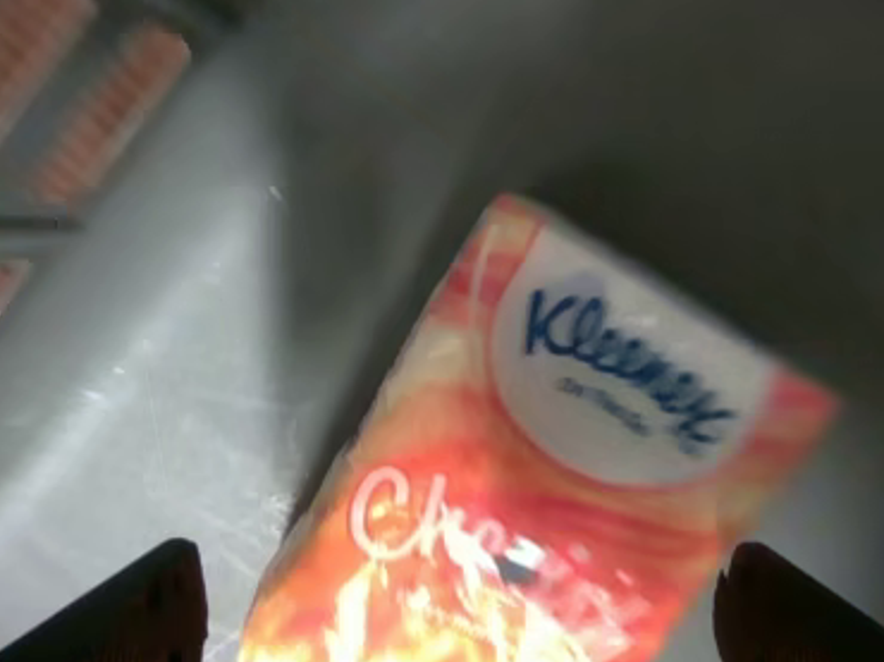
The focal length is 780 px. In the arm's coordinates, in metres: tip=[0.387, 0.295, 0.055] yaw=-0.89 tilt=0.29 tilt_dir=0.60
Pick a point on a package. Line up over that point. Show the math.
Package: at (584, 438)
Spot straight below the gripper: (447, 562)
Gap right in the picture ~ 0.017 m
Gap up in the picture ~ 0.017 m
Picture right, in the arm's axes = (cos(yaw), sin(yaw)) = (cos(-0.89), sin(-0.89)) = (0.629, -0.777)
Picture up, in the arm's axes = (-sin(yaw), cos(yaw)) = (0.777, 0.629)
Move = gap right * picture right + gap up * picture up = 0.017 * (0.629, -0.777) + 0.017 * (0.777, 0.629) = (0.024, -0.003) m
New position = tip + move = (0.387, 0.295) + (0.024, -0.003) = (0.411, 0.292) m
Length of the move = sqrt(0.024**2 + (-0.003)**2) = 0.024 m
Lined up before moving (within 0.02 m)? 0.024 >= 0.02, so no
